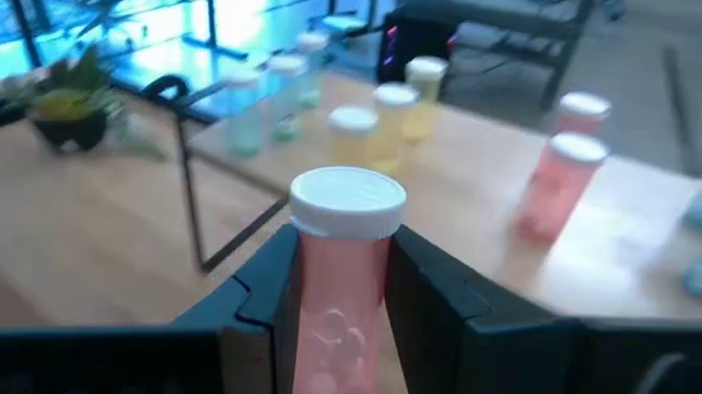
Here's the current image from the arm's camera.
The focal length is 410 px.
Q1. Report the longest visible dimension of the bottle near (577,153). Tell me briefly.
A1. It measures roughly 7.0 centimetres.

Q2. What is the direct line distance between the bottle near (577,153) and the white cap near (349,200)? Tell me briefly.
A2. They're about 17.9 centimetres apart.

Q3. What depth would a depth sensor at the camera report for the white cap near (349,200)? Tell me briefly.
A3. Depth: 9.4 centimetres.

